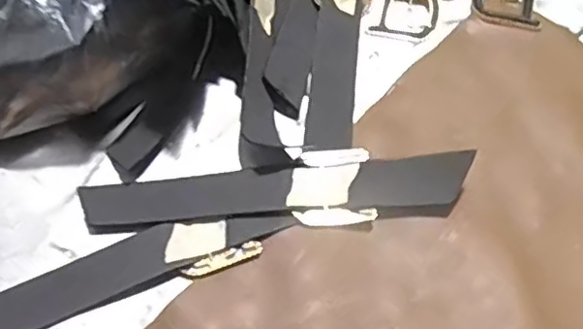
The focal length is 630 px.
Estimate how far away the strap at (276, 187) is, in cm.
37.0
